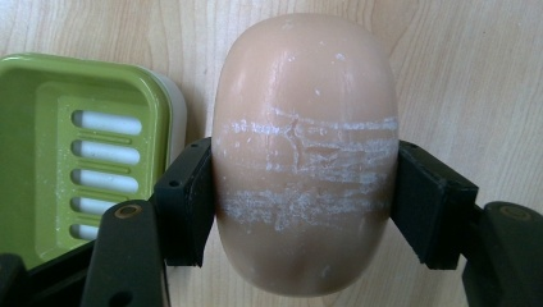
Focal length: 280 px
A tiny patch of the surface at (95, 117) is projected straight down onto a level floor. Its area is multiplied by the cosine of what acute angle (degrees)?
Approx. 6°
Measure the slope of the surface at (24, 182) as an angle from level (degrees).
Approx. 56°
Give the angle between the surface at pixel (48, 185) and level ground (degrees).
Approx. 23°
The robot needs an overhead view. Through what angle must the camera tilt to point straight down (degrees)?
Approx. 11°
